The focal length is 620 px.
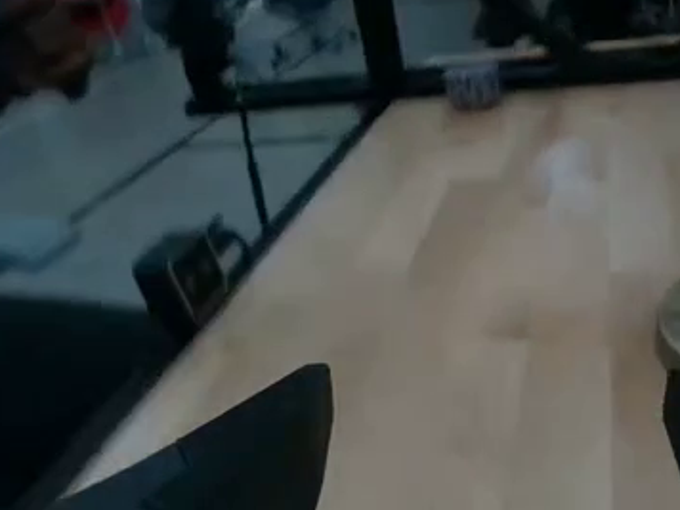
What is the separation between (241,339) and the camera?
15.48 inches

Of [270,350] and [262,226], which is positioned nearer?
[270,350]

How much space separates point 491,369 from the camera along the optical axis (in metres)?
0.314

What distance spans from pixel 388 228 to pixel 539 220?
4.45 inches

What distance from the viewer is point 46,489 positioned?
1.033 ft

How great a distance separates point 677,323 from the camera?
0.932ft

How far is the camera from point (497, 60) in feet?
2.360

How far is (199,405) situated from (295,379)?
26.2 cm

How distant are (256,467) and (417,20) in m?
0.723

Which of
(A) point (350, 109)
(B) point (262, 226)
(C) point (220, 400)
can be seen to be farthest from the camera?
(A) point (350, 109)

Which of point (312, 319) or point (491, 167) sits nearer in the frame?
point (312, 319)

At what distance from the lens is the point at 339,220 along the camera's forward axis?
1.654ft

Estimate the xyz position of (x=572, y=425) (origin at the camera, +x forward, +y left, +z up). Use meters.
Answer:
(0.270, -0.106, -0.078)

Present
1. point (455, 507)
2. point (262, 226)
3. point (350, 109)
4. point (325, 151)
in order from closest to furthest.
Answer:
point (455, 507)
point (262, 226)
point (325, 151)
point (350, 109)

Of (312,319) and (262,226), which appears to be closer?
(312,319)

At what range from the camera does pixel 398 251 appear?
0.440m

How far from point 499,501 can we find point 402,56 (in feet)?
1.886

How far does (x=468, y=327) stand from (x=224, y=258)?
0.180 metres

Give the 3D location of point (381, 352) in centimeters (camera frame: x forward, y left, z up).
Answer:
(34.9, -2.4, -5.5)

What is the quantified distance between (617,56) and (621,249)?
1.173ft

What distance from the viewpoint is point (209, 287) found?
0.411 meters

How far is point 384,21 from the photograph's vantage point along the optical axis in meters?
0.699

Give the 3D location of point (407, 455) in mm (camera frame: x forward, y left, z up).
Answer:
(281, -31, -92)
